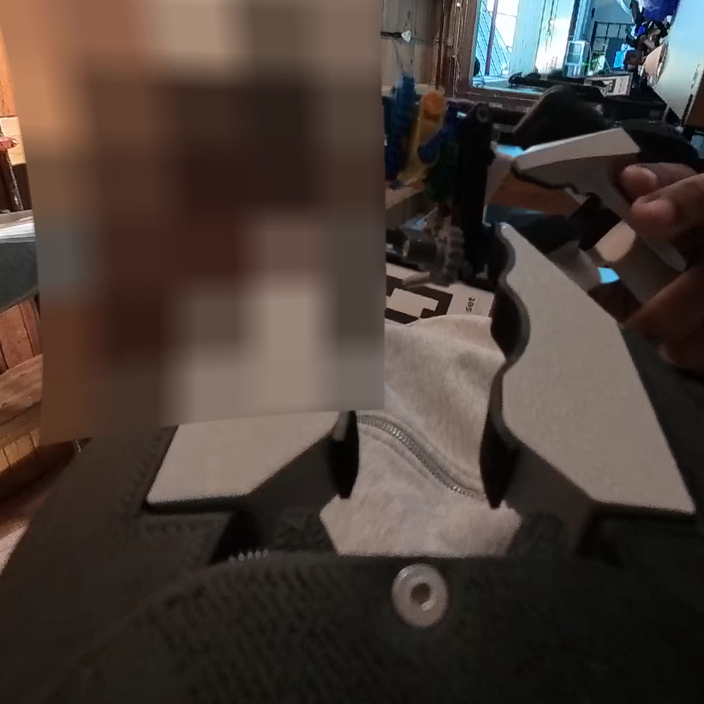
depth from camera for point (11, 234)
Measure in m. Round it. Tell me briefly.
Around 1.74 metres.
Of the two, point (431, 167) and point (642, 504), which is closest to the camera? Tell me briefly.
Point (642, 504) is in front.
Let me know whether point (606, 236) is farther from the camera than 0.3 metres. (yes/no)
no
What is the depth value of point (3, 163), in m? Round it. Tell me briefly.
1.90 metres from the camera.
